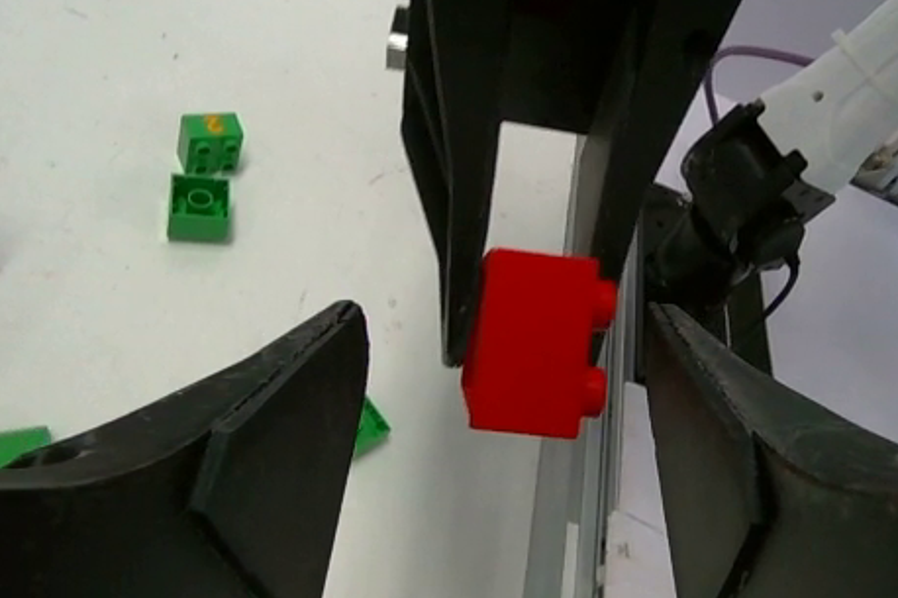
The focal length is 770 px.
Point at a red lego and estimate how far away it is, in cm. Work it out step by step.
Position in the image: (530, 381)
Edge pixels: (529, 434), (548, 255)
Size in pixels = √((548 − 529)² + (434 − 255)²) = 180 px
Real size ≈ 3.1 cm
Distance from the camera = focal length × real size ÷ size in pixels = 770 × 3.1 ÷ 180 = 13.3 cm
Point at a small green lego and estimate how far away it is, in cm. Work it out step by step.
Position in the image: (199, 197)
Edge pixels: (197, 240), (202, 177)
Size in pixels = √((202 − 197)² + (240 − 177)²) = 63 px
Real size ≈ 3.7 cm
Distance from the camera = focal length × real size ÷ size in pixels = 770 × 3.7 ÷ 63 = 45.2 cm
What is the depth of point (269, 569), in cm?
9.5
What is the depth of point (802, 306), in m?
0.631
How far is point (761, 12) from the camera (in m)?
0.732
